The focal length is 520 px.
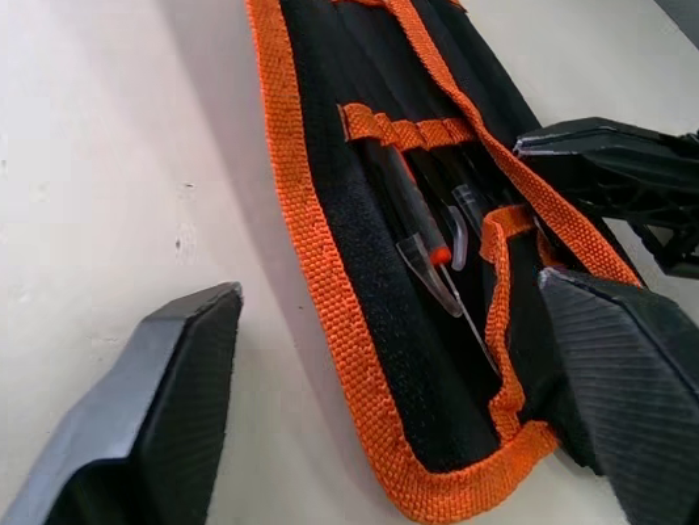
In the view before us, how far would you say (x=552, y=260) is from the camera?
6.52 inches

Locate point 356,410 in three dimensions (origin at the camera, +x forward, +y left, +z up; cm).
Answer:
(10.9, -0.1, -3.1)

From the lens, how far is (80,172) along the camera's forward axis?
4.20 inches

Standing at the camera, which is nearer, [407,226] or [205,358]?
[205,358]

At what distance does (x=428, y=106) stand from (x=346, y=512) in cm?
12.9

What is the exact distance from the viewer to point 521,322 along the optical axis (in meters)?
0.15

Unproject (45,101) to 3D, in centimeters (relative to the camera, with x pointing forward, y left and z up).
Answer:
(10.9, 6.6, 3.5)

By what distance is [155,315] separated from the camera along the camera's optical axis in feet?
0.27

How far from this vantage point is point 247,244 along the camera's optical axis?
0.12 meters

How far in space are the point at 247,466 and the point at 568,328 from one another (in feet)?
0.21

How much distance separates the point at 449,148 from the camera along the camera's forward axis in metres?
0.17

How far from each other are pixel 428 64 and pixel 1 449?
16.3 cm

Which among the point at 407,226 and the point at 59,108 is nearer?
the point at 59,108

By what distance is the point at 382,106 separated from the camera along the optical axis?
157 mm

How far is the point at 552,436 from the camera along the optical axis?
13.4 cm

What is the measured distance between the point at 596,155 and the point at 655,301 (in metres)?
0.10

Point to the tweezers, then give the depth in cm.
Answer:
[429,238], 14.0 cm

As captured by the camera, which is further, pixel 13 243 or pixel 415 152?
pixel 415 152
